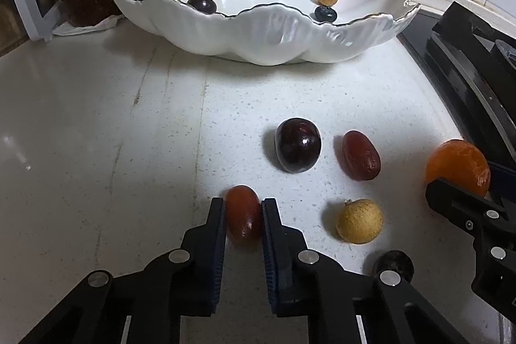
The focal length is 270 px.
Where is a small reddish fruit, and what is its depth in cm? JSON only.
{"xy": [244, 212], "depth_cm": 11.4}
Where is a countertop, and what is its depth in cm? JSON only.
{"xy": [50, 147], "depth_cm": 14.9}
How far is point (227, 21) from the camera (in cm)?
13.0
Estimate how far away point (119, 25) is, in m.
0.246
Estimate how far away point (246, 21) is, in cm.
12.7
